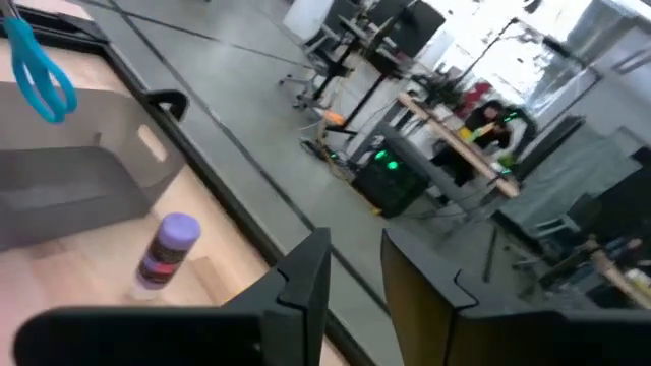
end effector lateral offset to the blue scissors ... left 222 mm
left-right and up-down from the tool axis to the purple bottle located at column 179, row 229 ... left 136 mm, down 79 mm
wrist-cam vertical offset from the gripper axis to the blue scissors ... up 56 mm
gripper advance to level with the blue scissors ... 155 mm
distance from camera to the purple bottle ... 281 mm
